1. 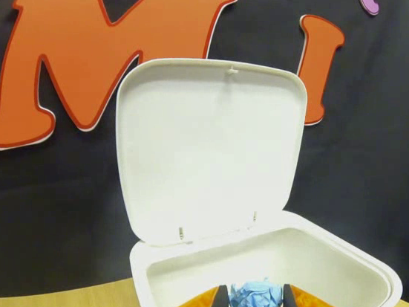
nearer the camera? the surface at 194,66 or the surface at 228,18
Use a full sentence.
Comparing how far the surface at 194,66 and the surface at 228,18 are from the camera, the nearer is the surface at 194,66.

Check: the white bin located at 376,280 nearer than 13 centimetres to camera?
Nope.

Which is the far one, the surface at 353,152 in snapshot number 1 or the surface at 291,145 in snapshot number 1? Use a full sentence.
Given the surface at 353,152 in snapshot number 1 and the surface at 291,145 in snapshot number 1, the farther one from the lens is the surface at 353,152 in snapshot number 1.

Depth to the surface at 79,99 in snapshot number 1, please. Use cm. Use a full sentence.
Along the camera's viewing axis, the surface at 79,99 in snapshot number 1 is 29.8 centimetres out.

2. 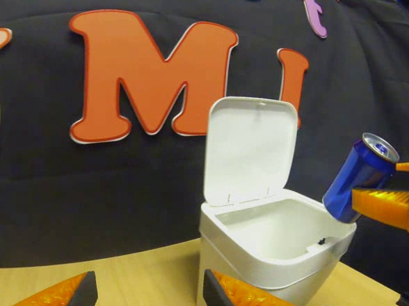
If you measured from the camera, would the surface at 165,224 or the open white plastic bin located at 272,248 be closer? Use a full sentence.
Between the open white plastic bin located at 272,248 and the surface at 165,224, the nearer to the camera turns out to be the open white plastic bin located at 272,248.

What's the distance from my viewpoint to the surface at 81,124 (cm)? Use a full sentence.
Looking through the camera, the surface at 81,124 is about 35.1 centimetres away.

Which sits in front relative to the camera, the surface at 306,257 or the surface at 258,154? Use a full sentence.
In the depth comparison of the surface at 306,257 and the surface at 258,154, the closer one is the surface at 306,257.

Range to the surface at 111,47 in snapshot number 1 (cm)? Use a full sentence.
The surface at 111,47 in snapshot number 1 lies at roughly 29.2 centimetres from the camera.

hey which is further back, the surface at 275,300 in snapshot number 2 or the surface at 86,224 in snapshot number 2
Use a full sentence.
In terms of distance to the camera, between the surface at 275,300 in snapshot number 2 and the surface at 86,224 in snapshot number 2 the larger belongs to the surface at 86,224 in snapshot number 2.

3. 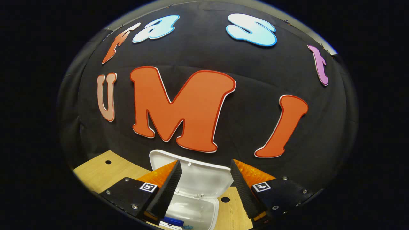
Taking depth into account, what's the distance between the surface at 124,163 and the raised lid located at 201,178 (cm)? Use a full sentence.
The surface at 124,163 and the raised lid located at 201,178 sit about 68.6 centimetres from each other.

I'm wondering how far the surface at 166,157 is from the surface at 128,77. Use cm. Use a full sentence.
Going straight from the surface at 128,77 to the surface at 166,157 covers 33.9 centimetres.

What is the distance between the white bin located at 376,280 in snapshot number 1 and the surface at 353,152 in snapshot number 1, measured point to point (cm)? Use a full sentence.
The real-world distance between the white bin located at 376,280 in snapshot number 1 and the surface at 353,152 in snapshot number 1 is approximately 52.3 centimetres.

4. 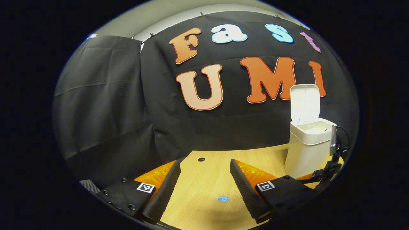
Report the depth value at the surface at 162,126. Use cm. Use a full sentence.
The picture puts the surface at 162,126 at a depth of 72.1 centimetres.

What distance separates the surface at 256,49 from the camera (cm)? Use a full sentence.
The camera is separated from the surface at 256,49 by 42.1 centimetres.

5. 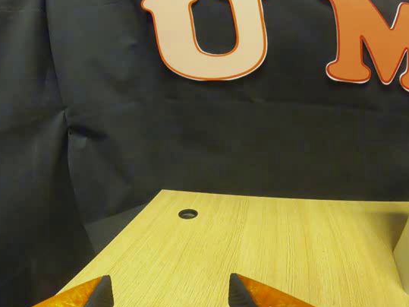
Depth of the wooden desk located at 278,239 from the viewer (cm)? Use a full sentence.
The depth of the wooden desk located at 278,239 is 42.8 centimetres.

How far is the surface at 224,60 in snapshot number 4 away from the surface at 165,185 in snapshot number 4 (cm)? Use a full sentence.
The distance from the surface at 224,60 in snapshot number 4 to the surface at 165,185 in snapshot number 4 is 65.5 centimetres.

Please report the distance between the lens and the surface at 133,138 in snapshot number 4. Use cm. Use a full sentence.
The camera is separated from the surface at 133,138 in snapshot number 4 by 55.5 centimetres.

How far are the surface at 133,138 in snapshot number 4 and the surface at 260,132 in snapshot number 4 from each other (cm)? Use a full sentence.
The vector from the surface at 133,138 in snapshot number 4 to the surface at 260,132 in snapshot number 4 has a length of 83.9 centimetres.

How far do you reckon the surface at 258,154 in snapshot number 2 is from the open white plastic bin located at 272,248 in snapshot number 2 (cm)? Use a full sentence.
The actual distance between the surface at 258,154 in snapshot number 2 and the open white plastic bin located at 272,248 in snapshot number 2 is close to 23.4 centimetres.

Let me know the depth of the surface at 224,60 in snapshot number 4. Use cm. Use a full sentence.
The range from the camera to the surface at 224,60 in snapshot number 4 is 51.3 centimetres.

